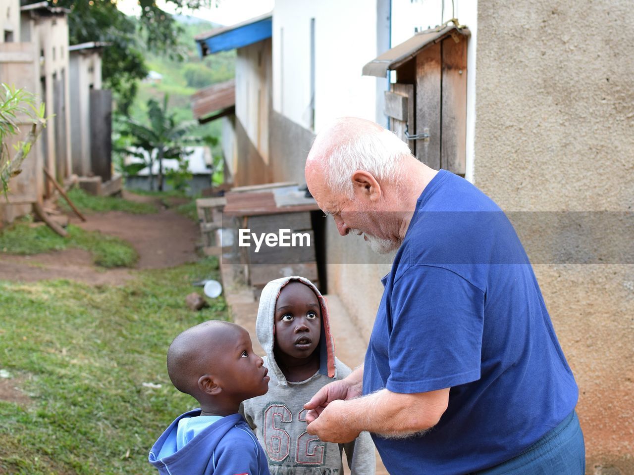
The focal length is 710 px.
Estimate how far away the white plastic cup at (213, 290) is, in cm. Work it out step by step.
Edge pixels: (203, 289), (222, 289)
True size ≈ 21.0 cm
Size in pixels = 222 - 203 = 19 px
Depth = focal length × true size / size in pixels = 710 × 21.0 / 19 = 784.7 cm
